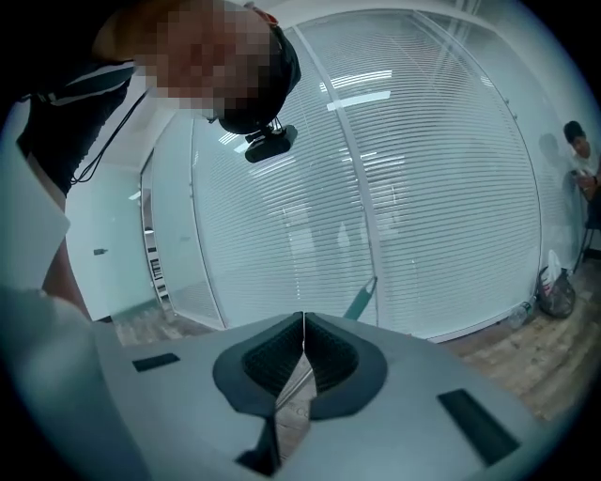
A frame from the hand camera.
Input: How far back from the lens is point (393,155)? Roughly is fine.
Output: About 0.44 metres.
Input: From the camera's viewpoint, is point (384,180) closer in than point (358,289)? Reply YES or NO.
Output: YES
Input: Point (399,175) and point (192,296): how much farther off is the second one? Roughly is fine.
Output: By about 0.54 metres.
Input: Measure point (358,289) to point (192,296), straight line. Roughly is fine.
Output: The distance is about 1.28 metres.
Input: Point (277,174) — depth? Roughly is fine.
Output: Around 0.60 metres.
